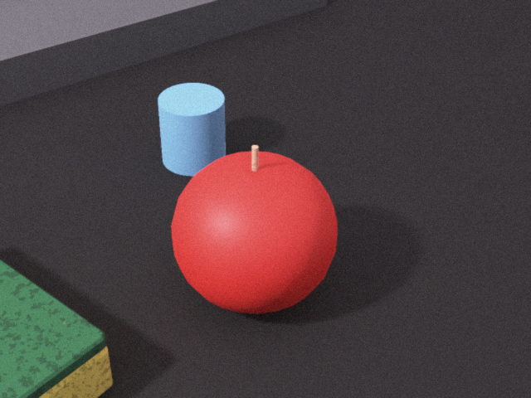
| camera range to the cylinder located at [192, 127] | 390 millimeters |
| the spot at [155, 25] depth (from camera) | 498 millimeters |
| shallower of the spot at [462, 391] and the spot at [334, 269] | the spot at [462, 391] |
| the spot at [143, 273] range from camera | 349 millimeters |
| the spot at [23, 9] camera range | 559 millimeters |
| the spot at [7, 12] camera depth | 556 millimeters |
